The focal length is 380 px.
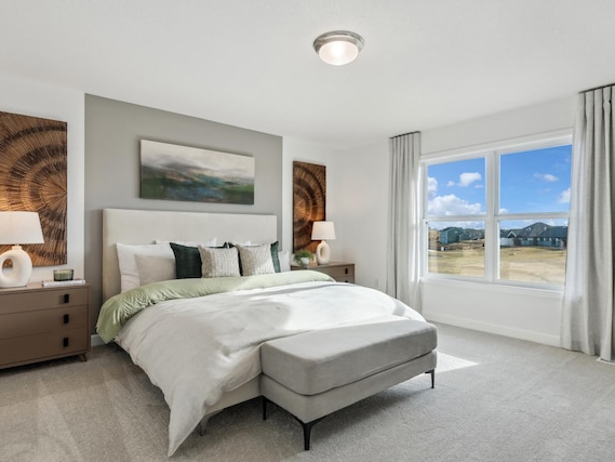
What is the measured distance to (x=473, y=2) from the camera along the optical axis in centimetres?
217

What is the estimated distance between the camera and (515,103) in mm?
3871

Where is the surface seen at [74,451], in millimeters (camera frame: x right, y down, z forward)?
(-1207, 1139, 1944)

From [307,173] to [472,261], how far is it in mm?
2541

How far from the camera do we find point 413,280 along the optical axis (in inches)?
196

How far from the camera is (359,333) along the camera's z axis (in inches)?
94.4

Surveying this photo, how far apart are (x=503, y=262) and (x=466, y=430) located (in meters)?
2.66

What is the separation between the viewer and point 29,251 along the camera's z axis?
334 centimetres

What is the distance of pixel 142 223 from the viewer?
3.87m

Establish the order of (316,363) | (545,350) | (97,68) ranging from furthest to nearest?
1. (545,350)
2. (97,68)
3. (316,363)

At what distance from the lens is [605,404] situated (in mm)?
2511

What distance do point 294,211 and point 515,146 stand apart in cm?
283

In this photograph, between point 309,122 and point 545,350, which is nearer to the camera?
point 545,350

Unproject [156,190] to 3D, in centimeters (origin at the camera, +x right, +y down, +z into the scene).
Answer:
(-164, -43, 407)

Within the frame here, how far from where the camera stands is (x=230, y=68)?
307cm

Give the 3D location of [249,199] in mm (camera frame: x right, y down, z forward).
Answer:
(-747, -402, 4804)

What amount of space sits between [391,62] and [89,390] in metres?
3.32

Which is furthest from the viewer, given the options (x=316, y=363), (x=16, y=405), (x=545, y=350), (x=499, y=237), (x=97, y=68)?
(x=499, y=237)

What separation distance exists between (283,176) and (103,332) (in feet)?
9.86

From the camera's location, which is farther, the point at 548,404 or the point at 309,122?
the point at 309,122

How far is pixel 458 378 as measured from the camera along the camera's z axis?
292 cm

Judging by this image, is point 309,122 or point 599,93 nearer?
point 599,93

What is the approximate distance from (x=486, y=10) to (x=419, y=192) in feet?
9.56
